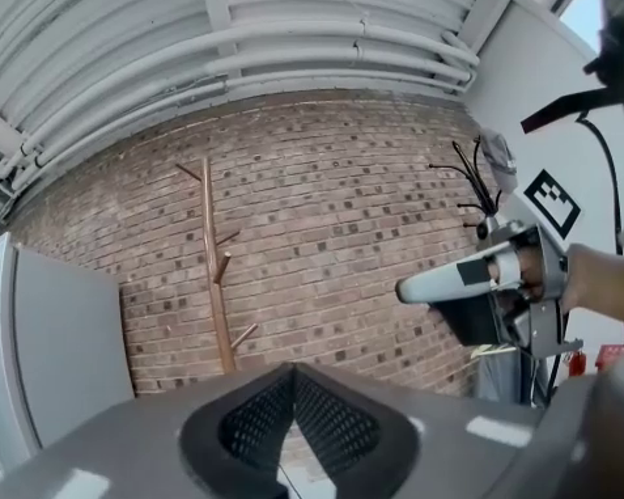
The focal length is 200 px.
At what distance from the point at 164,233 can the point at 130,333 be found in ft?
1.680

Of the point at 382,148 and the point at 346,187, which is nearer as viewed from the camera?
the point at 346,187

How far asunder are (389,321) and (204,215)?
2.667 feet

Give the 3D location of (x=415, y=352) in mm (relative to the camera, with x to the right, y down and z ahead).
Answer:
(476, 456, 769)

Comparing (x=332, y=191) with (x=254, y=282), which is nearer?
(x=254, y=282)

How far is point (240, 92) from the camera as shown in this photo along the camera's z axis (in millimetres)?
1121

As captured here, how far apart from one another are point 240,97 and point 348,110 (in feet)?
2.337

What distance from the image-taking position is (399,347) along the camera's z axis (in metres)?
0.770

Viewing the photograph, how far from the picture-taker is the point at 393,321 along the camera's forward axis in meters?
0.799

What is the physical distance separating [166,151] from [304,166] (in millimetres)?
829

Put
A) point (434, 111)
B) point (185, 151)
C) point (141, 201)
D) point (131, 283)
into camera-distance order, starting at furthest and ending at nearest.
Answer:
point (434, 111) > point (185, 151) > point (141, 201) > point (131, 283)

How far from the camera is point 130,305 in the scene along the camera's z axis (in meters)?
0.690

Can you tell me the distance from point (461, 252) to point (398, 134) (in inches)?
31.25

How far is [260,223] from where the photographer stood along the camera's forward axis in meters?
0.863

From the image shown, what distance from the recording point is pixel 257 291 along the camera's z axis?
0.778 m

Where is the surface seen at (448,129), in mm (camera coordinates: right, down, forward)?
(1018, -913, 1226)

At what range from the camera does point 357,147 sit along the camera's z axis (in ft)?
3.430

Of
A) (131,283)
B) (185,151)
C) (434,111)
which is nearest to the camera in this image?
(131,283)

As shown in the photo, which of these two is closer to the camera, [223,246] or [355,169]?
[223,246]

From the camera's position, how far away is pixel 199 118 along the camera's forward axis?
1.033 m

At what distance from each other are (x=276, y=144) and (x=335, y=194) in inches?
16.85

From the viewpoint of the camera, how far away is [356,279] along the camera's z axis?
83.4 cm

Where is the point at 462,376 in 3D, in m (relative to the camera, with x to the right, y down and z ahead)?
(0.781, 0.620, 0.753)
